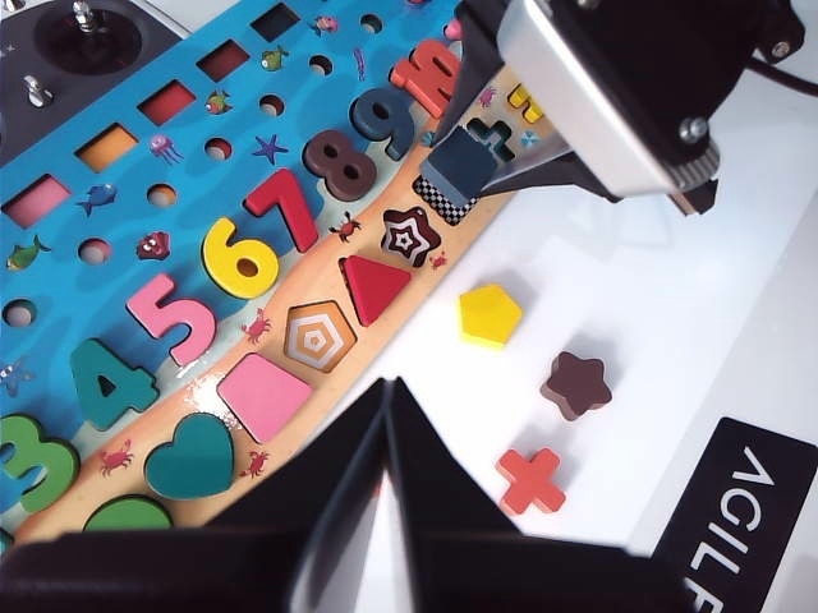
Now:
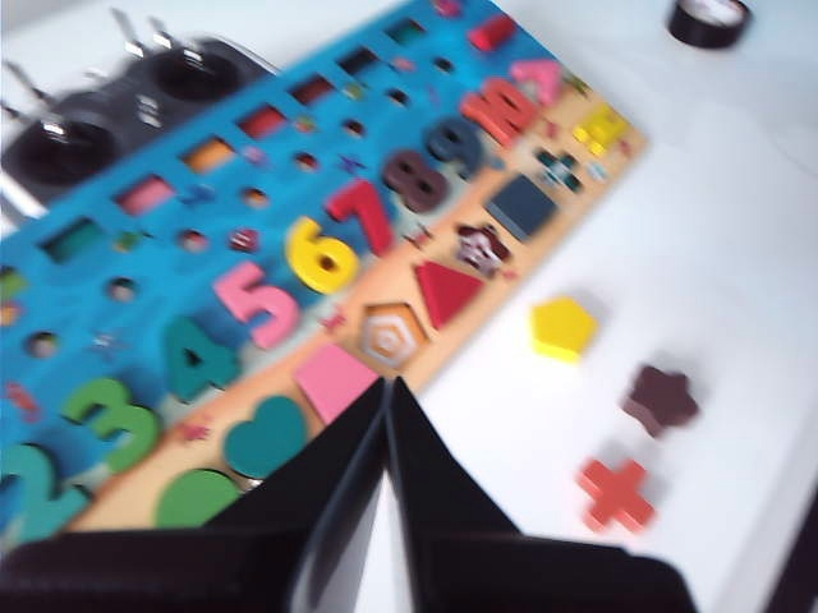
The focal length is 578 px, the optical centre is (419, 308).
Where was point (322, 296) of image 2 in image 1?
[243, 302]
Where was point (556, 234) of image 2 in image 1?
[486, 213]
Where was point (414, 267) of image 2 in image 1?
[341, 261]
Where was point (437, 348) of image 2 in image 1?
[364, 345]
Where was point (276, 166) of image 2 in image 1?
[186, 156]
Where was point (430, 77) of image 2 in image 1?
[356, 38]
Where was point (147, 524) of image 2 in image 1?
hidden
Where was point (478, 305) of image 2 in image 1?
[406, 297]
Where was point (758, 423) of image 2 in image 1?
[665, 405]
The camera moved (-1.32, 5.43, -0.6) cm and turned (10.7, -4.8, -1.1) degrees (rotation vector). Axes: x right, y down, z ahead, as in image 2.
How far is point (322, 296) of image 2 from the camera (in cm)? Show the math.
Match in image 1: (243, 302)
Lens distortion: small
With the camera's turn undone = (243, 302) rotated by (-10.7, 4.8, 1.1) degrees = (292, 407)
Disparity in y = 407 - 296 = 111 px
Pixels from centre = 407 - 308 = 99 px
Depth = (focal length · move down - pixels from centre · move ahead) / disparity = (578 · 5.43 - 99 · (-0.6)) / 111 = (3138.54 - (-59.4)) / 111 = 3197.94 / 111 = 28.8 cm
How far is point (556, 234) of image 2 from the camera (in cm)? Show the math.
Match in image 1: (486, 213)
Lens distortion: small
With the camera's turn undone = (486, 213) rotated by (-10.7, 4.8, 1.1) degrees = (535, 323)
Disparity in y = 323 - 234 = 89 px
Pixels from centre = 323 - 308 = 15 px
Depth = (focal length · move down - pixels from centre · move ahead) / disparity = (578 · 5.43 - 15 · (-0.6)) / 89 = (3138.54 - (-9)) / 89 = 3147.54 / 89 = 35.4 cm
